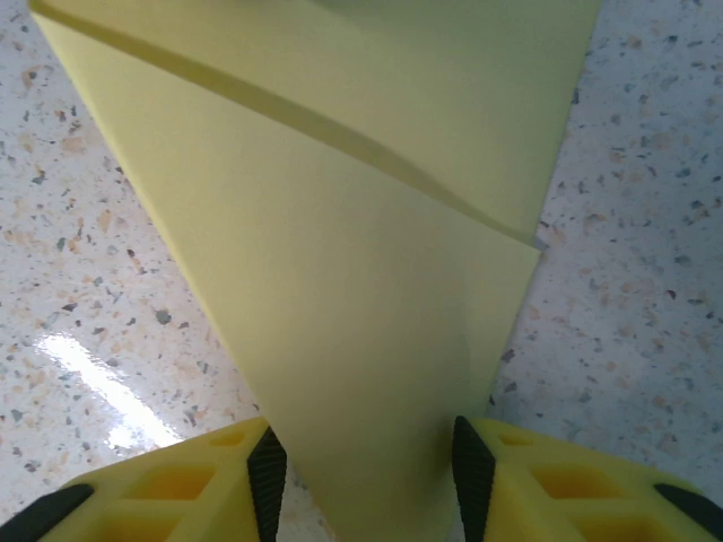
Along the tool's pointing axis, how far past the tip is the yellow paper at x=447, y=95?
41 mm.
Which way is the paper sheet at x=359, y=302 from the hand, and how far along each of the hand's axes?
Left: 2 mm, up: 24 mm and forward: 17 mm.
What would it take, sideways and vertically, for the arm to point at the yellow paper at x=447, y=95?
Right: 18 mm and up: 65 mm.
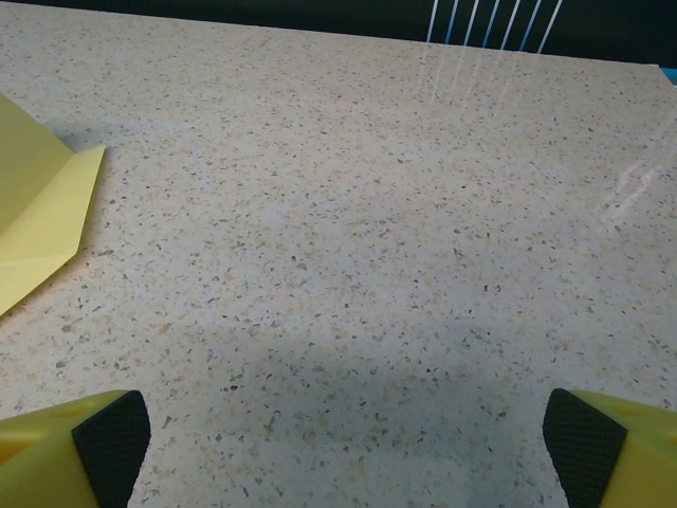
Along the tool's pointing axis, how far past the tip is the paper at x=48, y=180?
165 mm.
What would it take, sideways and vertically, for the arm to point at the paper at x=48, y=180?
Left: 172 mm and up: 7 mm.
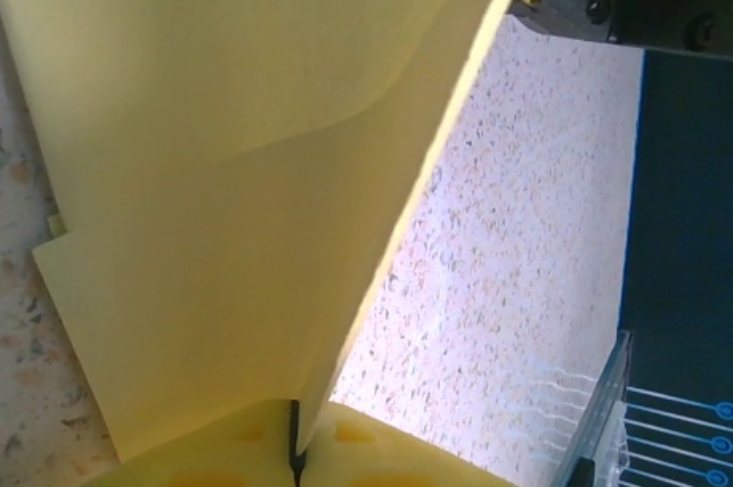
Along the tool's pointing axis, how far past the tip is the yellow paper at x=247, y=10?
14 mm.
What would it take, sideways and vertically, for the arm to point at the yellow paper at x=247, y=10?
Left: 7 mm and up: 59 mm.
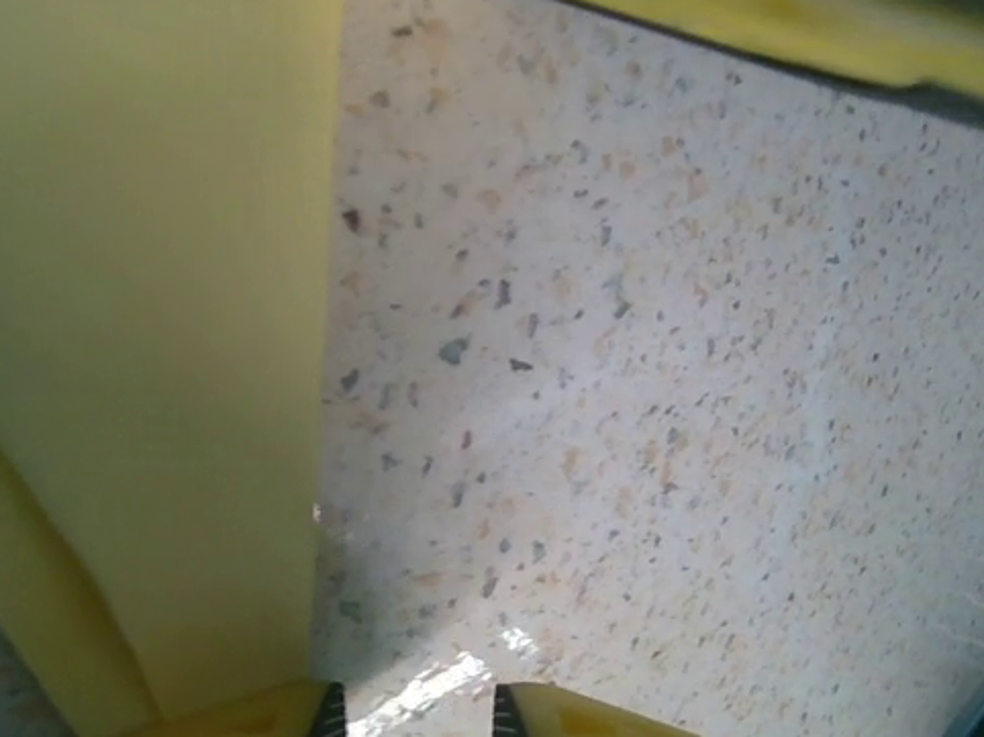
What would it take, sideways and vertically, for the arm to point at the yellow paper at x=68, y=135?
Left: 27 mm and up: 65 mm.
